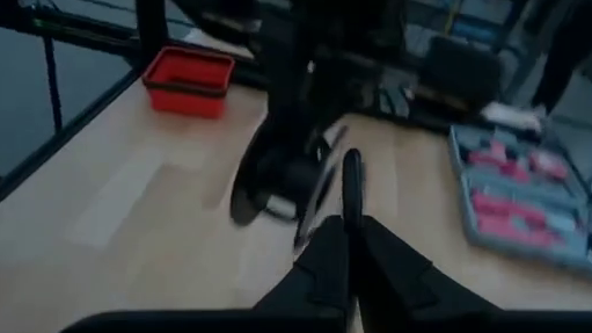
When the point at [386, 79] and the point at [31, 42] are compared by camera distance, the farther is the point at [31, 42].
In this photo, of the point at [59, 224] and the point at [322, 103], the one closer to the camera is the point at [322, 103].
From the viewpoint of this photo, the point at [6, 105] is 163.9 cm away.
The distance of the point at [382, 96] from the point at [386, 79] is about 44.8 cm.
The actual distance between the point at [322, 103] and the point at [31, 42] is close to 242.3 cm.
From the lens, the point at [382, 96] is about 63.5 cm away.
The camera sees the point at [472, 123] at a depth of 64.2 cm.
